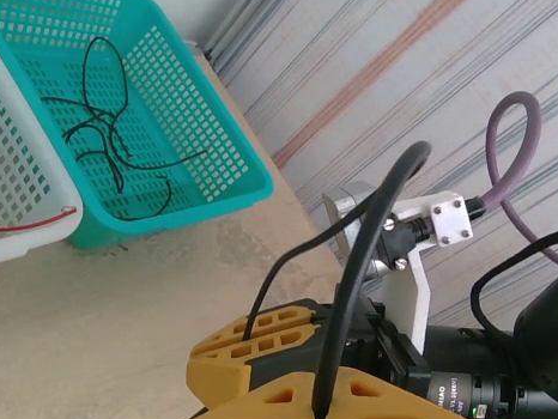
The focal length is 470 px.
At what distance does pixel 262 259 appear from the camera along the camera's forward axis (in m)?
0.684

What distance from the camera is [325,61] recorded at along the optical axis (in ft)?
2.741

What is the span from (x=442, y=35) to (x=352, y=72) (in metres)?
0.162

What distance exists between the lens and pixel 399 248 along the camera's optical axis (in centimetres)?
20.2

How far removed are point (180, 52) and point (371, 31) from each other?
32.5cm

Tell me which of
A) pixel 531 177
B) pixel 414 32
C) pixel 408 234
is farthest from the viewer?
pixel 414 32

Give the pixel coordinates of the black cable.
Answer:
(350, 284)

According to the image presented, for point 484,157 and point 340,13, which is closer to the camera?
point 484,157

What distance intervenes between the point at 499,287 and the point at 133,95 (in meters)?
0.638

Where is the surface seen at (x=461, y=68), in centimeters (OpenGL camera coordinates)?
(28.3, 21.8, -70.6)

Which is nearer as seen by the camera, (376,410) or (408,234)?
(376,410)

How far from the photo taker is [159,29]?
67.1 centimetres

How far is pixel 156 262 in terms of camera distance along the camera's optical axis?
0.561 m

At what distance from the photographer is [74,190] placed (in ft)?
1.352

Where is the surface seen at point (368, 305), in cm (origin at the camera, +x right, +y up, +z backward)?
(4.8, -5.2, -24.8)

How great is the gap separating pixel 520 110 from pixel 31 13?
664 millimetres

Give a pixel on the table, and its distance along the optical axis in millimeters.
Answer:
(82, 345), 451 millimeters

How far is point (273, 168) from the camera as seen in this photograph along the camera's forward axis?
84.5cm

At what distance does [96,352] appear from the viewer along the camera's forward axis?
455 mm
